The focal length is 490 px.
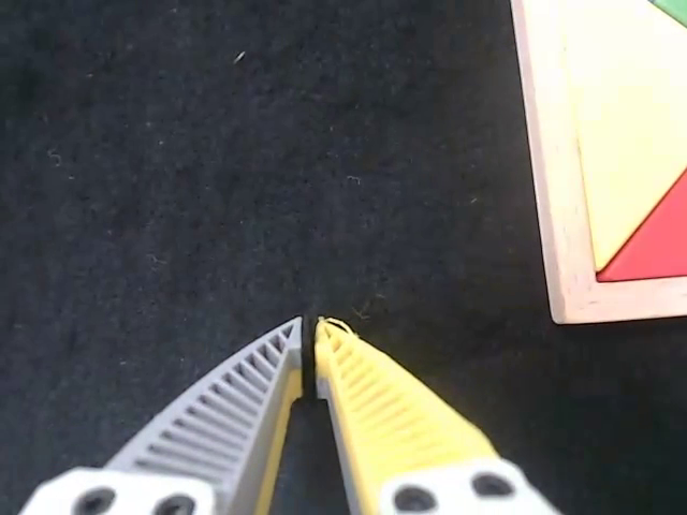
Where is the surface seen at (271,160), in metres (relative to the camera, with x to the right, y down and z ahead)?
(-0.018, -0.027, 0.142)

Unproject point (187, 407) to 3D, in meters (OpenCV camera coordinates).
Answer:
(-0.028, 0.030, 0.095)

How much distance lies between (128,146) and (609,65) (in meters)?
0.142

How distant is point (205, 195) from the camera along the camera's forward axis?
5.60 inches

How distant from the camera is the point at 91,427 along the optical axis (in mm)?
136

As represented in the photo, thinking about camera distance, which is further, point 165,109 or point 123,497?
point 165,109

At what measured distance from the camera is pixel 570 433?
0.131m

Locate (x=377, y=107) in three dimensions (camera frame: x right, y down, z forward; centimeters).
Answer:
(1.3, -4.2, 14.3)

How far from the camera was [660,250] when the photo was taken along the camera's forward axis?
13.5cm

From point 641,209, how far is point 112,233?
5.91 inches

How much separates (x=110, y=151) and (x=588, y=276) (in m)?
0.141

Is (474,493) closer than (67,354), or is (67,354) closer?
(474,493)

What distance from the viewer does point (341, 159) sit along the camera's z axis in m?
0.142

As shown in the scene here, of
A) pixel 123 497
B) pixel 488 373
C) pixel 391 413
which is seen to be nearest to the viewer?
pixel 123 497

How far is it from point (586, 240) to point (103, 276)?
13.7 cm

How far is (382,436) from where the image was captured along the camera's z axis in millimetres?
89

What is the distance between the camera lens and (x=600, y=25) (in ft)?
0.467

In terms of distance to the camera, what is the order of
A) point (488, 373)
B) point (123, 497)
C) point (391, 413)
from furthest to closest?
point (488, 373) → point (391, 413) → point (123, 497)

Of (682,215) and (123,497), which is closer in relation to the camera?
(123,497)

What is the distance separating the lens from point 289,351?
0.116 m

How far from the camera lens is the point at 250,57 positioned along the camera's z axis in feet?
0.480

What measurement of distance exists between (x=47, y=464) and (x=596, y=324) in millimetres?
156

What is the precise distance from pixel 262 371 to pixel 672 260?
0.377ft
